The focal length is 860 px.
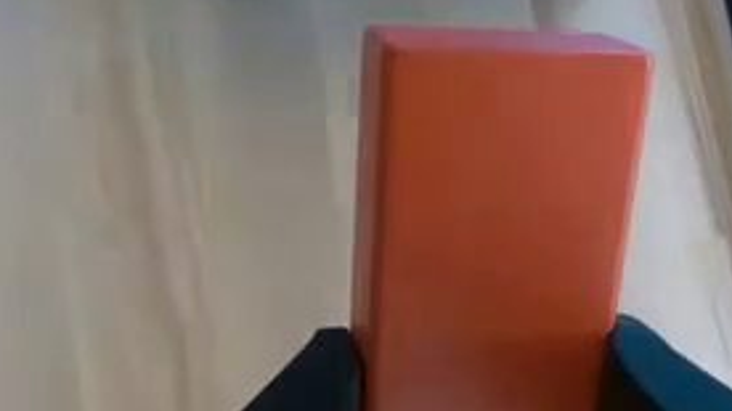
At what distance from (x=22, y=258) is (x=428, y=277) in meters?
0.20

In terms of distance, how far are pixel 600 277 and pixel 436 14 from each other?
237 mm

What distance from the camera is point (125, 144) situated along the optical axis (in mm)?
271

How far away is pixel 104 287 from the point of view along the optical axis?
26.2cm

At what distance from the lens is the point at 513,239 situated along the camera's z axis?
0.09 meters

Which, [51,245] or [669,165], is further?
[669,165]

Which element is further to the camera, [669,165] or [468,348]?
[669,165]

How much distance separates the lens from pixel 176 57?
11.07 inches

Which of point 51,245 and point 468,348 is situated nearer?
point 468,348

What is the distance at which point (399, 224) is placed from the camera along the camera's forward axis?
0.289 ft

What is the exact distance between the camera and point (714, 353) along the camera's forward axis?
13.10 inches

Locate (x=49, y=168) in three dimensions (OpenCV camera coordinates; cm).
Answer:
(-9.5, -1.1, 26.2)

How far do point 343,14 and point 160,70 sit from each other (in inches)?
2.65

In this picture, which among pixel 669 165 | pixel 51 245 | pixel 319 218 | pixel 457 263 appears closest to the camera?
pixel 457 263

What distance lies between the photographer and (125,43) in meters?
0.28

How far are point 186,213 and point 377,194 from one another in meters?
0.19

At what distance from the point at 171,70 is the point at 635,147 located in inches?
8.49

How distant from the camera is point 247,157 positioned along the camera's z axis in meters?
0.28

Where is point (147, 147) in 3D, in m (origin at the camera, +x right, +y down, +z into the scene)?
(-0.069, -0.018, 0.273)

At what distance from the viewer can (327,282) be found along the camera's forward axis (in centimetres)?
28.5

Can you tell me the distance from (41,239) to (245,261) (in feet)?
0.20

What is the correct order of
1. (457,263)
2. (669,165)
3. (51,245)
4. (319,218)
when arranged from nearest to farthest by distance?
(457,263) < (51,245) < (319,218) < (669,165)

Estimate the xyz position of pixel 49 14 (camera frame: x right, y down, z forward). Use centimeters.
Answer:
(-9.8, -5.9, 27.0)
